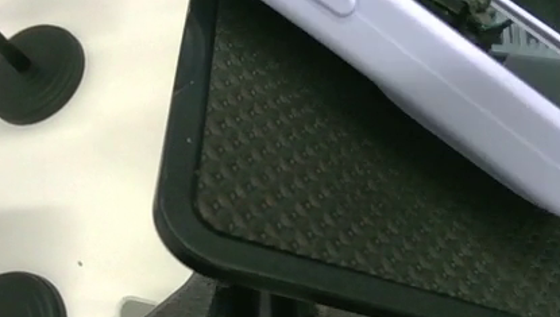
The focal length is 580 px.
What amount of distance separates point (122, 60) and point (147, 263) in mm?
214

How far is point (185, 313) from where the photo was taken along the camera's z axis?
0.092 meters

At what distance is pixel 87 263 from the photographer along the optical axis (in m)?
0.499

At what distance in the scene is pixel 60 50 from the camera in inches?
23.39

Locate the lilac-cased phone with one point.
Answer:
[448,51]

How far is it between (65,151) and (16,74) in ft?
0.357

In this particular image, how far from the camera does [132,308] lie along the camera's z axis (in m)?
0.371

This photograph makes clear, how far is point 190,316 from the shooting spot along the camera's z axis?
91 mm

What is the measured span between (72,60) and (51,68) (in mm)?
22

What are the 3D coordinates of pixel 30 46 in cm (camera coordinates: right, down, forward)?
(-26.0, -11.6, 60.3)

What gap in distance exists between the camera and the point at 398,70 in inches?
3.91

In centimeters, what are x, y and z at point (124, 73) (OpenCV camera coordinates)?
(-15.3, -8.3, 57.2)

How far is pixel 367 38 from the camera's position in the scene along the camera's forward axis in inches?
3.93

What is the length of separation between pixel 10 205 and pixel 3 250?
0.043 metres

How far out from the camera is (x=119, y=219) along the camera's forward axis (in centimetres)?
50.8

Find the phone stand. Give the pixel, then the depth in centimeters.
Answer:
(35, 76), 58.7 centimeters
